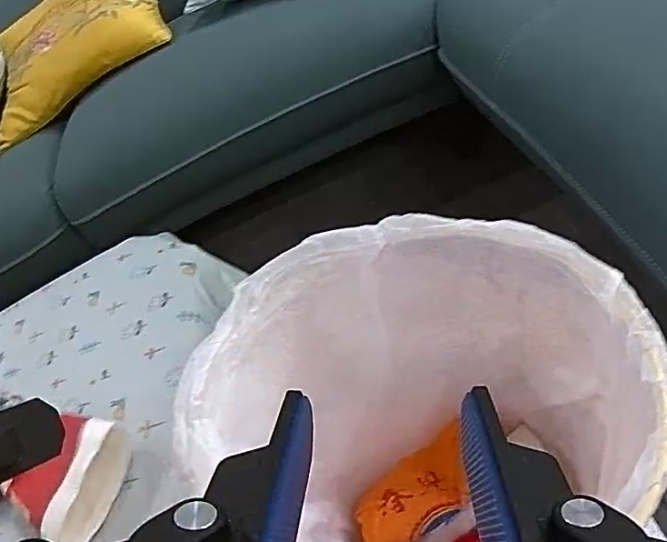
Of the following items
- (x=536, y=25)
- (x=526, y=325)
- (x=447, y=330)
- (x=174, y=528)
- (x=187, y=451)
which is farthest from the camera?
(x=536, y=25)

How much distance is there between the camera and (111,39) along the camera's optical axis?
3.049ft

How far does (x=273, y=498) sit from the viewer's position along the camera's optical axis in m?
0.09

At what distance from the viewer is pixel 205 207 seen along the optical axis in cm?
98.5

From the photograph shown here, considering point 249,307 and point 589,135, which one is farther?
point 589,135

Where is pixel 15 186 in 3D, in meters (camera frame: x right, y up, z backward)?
(-0.562, 0.145, -0.875)

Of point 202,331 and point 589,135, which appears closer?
point 202,331

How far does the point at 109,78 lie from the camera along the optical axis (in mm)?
957

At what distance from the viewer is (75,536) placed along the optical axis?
28.7cm

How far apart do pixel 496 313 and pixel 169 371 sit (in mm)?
223

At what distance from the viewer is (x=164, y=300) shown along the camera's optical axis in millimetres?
421

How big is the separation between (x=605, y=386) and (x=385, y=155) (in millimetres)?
954

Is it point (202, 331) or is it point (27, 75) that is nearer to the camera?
point (202, 331)

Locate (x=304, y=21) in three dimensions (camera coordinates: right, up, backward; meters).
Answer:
(-0.052, 0.400, -0.848)

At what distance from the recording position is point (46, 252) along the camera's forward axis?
0.88 metres

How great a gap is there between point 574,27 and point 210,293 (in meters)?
0.50

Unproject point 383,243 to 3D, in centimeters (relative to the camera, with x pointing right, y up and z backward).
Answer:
(3.0, 1.7, -34.1)

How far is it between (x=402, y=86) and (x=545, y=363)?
2.100 feet

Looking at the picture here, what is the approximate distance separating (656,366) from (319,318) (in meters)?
0.21

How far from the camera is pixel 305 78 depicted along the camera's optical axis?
83.9 centimetres

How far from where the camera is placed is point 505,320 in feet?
1.19

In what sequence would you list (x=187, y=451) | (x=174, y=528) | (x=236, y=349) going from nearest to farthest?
(x=174, y=528) → (x=187, y=451) → (x=236, y=349)

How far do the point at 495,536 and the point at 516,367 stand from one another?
0.32m
